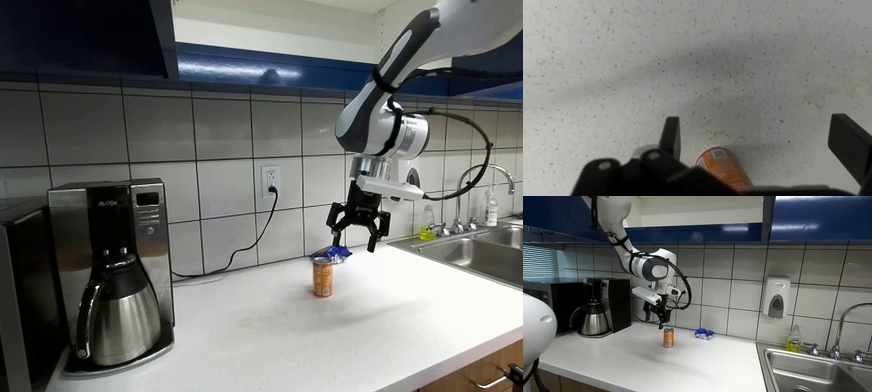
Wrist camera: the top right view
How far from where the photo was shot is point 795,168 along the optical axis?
40.4 cm

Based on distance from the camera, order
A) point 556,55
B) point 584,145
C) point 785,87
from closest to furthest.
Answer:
1. point 556,55
2. point 584,145
3. point 785,87

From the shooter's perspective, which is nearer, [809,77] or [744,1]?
[744,1]

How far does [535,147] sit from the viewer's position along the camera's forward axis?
306 millimetres

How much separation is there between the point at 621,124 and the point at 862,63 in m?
0.318

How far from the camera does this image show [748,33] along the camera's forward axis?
32.0 centimetres

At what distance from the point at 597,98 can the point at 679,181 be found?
0.778 feet

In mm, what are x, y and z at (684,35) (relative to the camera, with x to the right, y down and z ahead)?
(-14, -68, 305)

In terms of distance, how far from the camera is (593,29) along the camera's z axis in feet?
0.929

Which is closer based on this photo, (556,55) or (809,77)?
(556,55)

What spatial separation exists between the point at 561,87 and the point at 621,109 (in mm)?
64

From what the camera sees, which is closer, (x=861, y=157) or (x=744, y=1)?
(x=861, y=157)

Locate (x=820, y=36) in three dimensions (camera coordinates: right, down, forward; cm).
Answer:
(15.2, -7.6, 34.2)

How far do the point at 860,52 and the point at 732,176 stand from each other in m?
0.238

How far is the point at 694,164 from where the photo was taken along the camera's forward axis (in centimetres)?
36.1

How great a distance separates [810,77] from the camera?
0.358 metres

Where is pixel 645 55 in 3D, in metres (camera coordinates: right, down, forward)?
(-0.055, -0.046, 0.302)

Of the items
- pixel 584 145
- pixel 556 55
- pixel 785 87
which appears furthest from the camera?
pixel 785 87

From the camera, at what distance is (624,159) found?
1.095 feet

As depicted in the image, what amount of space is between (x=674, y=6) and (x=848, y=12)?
214 millimetres

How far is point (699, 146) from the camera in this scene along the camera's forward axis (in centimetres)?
35.3

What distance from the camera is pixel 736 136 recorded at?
362 mm

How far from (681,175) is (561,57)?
0.789 ft
